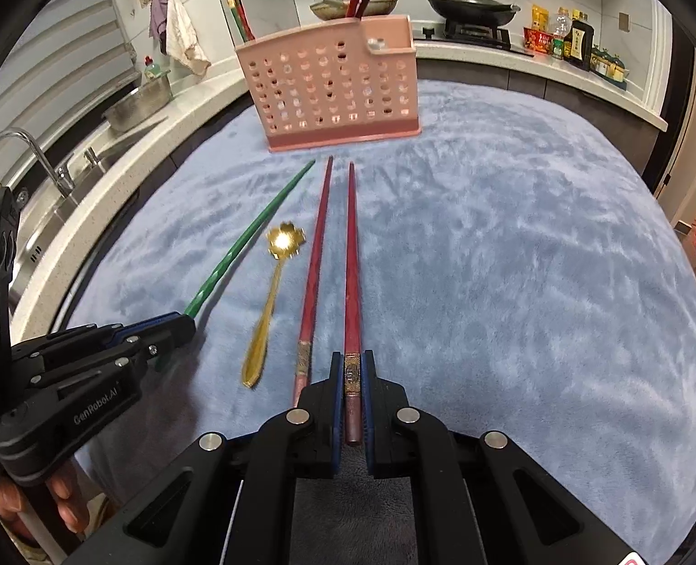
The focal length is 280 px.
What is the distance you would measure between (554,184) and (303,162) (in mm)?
256

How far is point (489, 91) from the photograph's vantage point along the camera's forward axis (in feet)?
1.246

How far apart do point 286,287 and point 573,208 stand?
24.9 cm

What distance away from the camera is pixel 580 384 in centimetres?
11.0

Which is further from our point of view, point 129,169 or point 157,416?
point 129,169

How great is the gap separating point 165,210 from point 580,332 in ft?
1.354

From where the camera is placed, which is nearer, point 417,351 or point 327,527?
point 327,527

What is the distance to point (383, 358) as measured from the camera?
147mm

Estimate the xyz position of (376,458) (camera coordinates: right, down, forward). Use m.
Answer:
(0.007, 0.046, 0.064)

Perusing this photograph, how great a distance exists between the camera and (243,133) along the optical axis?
15.17 inches

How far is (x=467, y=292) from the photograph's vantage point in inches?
6.32

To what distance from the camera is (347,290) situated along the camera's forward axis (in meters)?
0.167

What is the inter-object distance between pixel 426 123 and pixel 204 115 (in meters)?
0.460

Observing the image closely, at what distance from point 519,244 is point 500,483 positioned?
0.562ft

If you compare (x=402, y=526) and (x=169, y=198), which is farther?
(x=169, y=198)

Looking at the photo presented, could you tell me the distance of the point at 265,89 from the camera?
0.248m

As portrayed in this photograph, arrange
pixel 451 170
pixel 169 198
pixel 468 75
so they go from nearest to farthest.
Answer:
pixel 451 170 < pixel 169 198 < pixel 468 75

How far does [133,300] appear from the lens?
207 mm

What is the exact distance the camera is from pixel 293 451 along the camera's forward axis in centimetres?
6.5

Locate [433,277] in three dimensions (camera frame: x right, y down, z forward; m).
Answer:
(0.053, -0.003, 0.171)

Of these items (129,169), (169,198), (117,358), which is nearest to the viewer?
(117,358)

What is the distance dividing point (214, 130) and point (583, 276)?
0.669m

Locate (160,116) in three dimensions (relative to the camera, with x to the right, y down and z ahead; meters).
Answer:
(-0.505, -0.451, 0.534)
